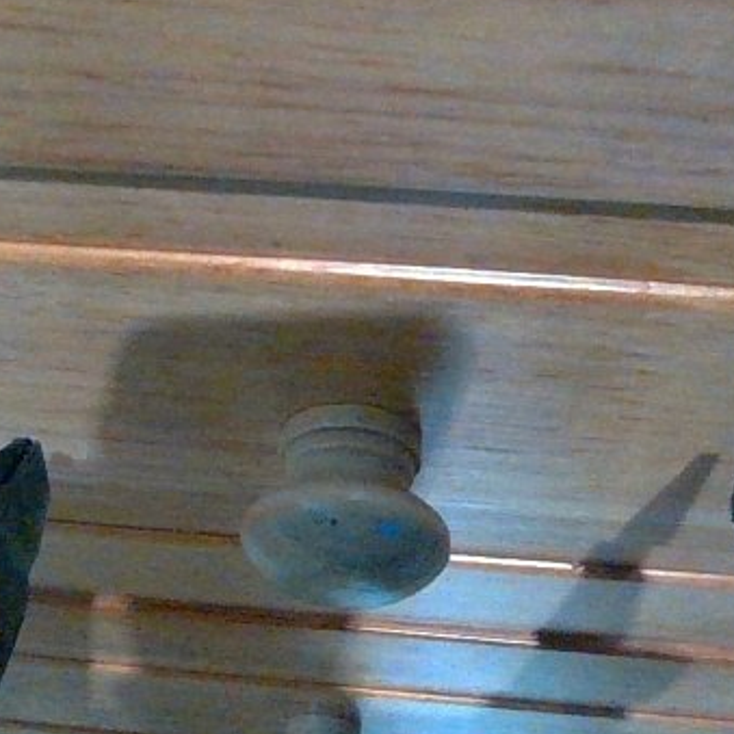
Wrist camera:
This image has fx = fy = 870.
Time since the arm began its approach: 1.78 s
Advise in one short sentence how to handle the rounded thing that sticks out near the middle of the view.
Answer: Grip it firmly around its narrow neck and pull straight outward.
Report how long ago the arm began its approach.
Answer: 1.78 s
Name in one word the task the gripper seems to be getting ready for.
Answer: Opening
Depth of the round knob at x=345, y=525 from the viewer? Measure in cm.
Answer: 9.5 centimeters
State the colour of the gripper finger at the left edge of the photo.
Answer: Dark, nearly black
